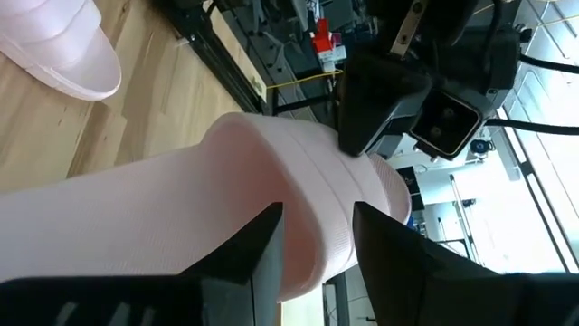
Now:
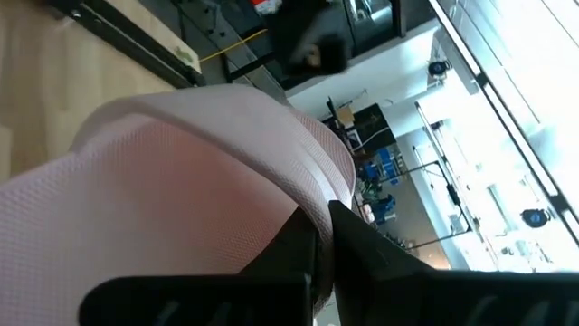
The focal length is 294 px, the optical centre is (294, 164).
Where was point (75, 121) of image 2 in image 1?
[168, 124]
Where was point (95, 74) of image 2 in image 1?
[190, 88]
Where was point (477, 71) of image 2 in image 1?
[522, 159]
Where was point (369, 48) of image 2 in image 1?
hidden
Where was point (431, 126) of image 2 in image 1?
[462, 202]
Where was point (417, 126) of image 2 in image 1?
[448, 199]
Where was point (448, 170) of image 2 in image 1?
[473, 252]
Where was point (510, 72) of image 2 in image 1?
[557, 168]
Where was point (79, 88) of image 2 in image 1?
[177, 97]
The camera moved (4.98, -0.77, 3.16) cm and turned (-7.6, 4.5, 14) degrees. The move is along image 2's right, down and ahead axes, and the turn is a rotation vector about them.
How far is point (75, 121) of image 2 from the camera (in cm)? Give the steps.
In image 1: (168, 124)
Lens distortion: small
Without the rotation = (168, 124) rotated by (7.6, -4.5, -14) degrees = (126, 118)
Shift in x = 126 - 75 = 51 px
Pixels from centre = 126 - 294 = -168 px
Depth = (focal length · move right - pixels from centre · move ahead) / shift = (294 · 4.98 - (-168) · 3.16) / 51 = (1464.12 - (-530.88)) / 51 = 1995 / 51 = 39.1 cm
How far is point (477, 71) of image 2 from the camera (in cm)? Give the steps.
In image 1: (522, 159)
Lens distortion: small
Without the rotation = (522, 159) rotated by (7.6, -4.5, -14) degrees = (480, 71)
Shift in x = 480 - 477 = 3 px, too small to triangulate
Depth by eye ≈ 383.4 cm
